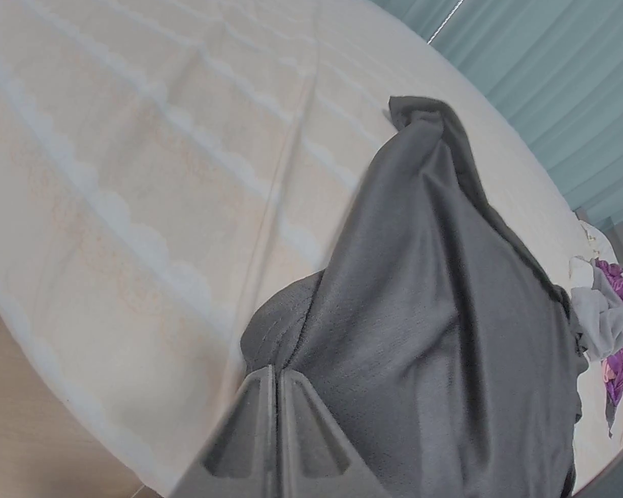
For this image, determine the depth of pixel (167, 402). In inches, please. Answer in JSON. -> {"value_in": 3.7}
Distance of pixel (455, 47) from the lens in inches? Answer in JSON. -> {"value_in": 43.0}
Pixel (419, 423) and pixel (167, 402): distance in inches? Answer in JSON. -> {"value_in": 5.2}
Please tell me whether pixel (396, 249) or pixel (419, 423) is farther from the camera. Answer in JSON. -> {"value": "pixel (396, 249)"}
Pixel (455, 47) from pixel (396, 249), distance in inches? Answer in JSON. -> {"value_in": 61.8}
Find the depth of pixel (445, 259). In inches, please. Answer in JSON. -> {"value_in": 8.0}
In this picture, how far from the camera is pixel (199, 92) in inches? Answer in JSON. -> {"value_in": 6.5}
Guess how far pixel (451, 306) is from the lens. In inches, please. Answer in JSON. -> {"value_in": 7.0}
